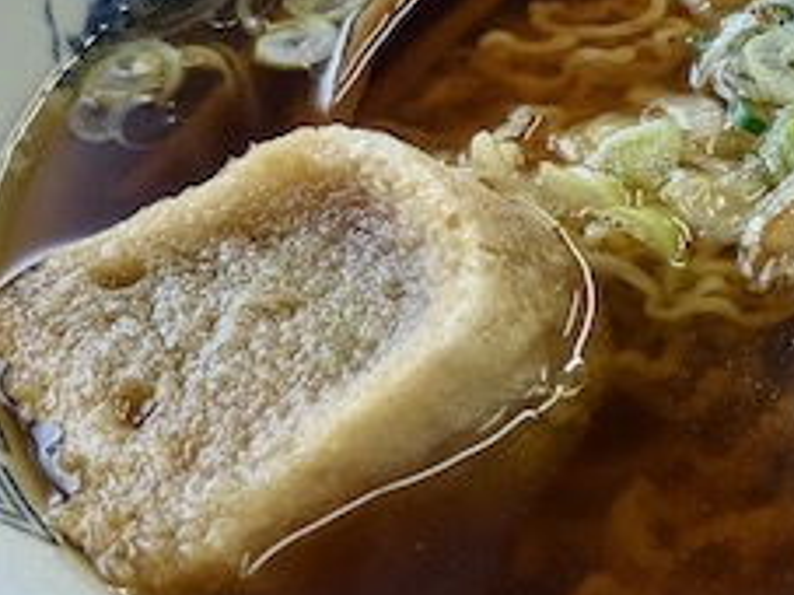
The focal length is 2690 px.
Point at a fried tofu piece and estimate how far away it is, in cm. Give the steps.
Location: (278, 351)
Opposite edges: (40, 442), (571, 246)
Size in the image = sqrt((571 - 40)**2 + (442 - 246)**2) = 566 px
True size ~ 5.9 cm
Distance = focal length * true size / size in the image = 2690 * 5.9 / 566 = 28.0 cm
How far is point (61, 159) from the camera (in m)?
0.309
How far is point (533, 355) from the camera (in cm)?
28.9
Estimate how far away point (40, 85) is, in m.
0.314
